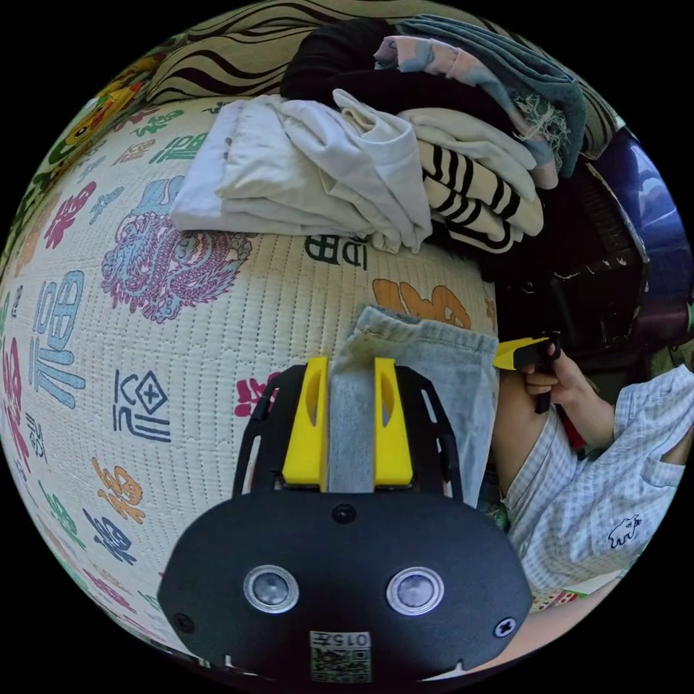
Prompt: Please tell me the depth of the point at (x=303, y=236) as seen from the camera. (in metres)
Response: That's 0.199 m.

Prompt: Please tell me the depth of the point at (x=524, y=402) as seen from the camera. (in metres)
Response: That's 0.281 m.

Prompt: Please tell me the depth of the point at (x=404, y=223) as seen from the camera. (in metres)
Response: That's 0.193 m.

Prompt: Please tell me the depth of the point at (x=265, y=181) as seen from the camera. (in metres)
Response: That's 0.120 m.

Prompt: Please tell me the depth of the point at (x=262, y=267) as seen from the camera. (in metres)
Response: That's 0.179 m.

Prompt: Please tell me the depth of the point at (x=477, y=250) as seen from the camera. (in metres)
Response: That's 0.269 m.

